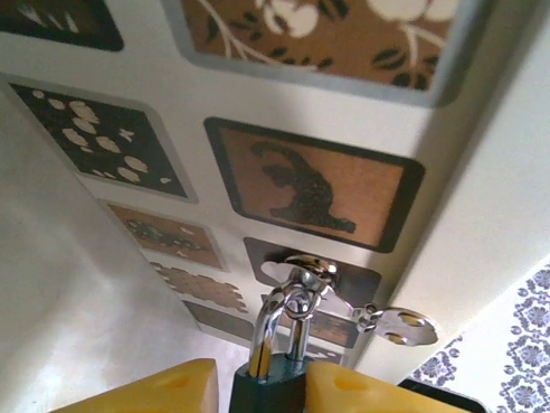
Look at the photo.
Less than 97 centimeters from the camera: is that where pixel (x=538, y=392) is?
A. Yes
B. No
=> A
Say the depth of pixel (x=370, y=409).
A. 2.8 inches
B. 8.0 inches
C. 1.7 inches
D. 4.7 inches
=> A
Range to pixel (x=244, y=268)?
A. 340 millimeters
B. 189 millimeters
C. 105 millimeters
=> C
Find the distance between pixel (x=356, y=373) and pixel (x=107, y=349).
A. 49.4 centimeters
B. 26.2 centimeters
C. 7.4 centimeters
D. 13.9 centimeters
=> C
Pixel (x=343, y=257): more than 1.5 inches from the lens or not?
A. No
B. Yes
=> B
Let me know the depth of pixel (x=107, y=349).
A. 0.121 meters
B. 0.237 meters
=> A
